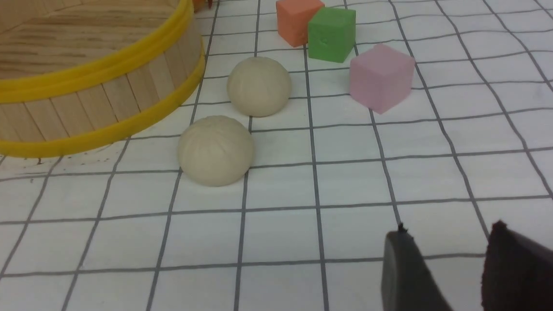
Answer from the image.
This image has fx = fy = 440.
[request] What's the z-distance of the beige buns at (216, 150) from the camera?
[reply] 284 millimeters
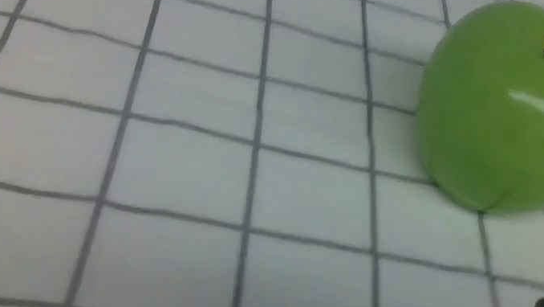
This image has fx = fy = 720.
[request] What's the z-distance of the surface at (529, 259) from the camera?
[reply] 278 millimeters
